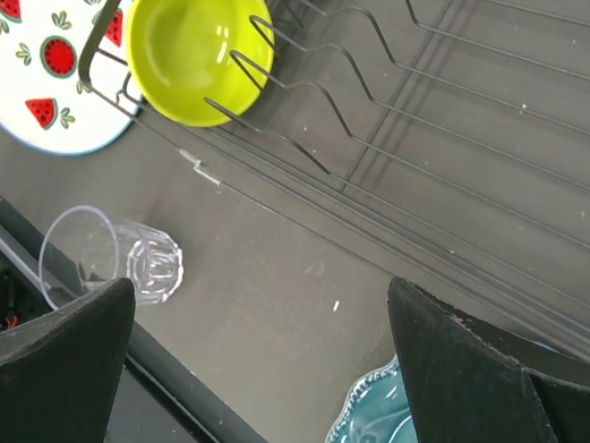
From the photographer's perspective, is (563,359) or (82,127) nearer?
(563,359)

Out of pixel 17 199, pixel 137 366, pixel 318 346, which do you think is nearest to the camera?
pixel 318 346

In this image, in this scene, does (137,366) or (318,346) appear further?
(137,366)

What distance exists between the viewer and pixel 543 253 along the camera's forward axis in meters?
0.285

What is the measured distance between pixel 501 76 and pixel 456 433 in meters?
0.280

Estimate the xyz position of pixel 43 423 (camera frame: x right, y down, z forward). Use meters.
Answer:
(-0.050, 0.040, 0.085)

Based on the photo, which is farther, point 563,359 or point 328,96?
point 328,96

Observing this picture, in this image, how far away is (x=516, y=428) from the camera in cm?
7.5

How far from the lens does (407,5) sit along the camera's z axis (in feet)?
1.130

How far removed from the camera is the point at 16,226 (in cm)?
50.1

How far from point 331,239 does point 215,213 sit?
0.356 ft

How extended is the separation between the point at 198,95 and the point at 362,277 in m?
0.186

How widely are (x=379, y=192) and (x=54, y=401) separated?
274mm

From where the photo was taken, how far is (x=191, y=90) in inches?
13.30

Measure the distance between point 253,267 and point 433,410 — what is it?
0.861 ft

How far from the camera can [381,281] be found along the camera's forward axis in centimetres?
32.2

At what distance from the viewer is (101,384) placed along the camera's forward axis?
11.5 centimetres

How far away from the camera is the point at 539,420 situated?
0.225 feet

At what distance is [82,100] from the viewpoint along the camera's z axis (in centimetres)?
44.6

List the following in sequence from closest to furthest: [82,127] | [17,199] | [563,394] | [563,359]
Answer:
[563,394] < [563,359] < [82,127] < [17,199]

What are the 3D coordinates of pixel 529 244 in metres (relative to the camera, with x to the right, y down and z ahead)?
(0.149, 0.014, 0.289)

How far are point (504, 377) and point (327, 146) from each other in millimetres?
288

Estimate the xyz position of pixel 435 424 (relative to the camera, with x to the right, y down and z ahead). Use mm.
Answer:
(34, 50, 109)
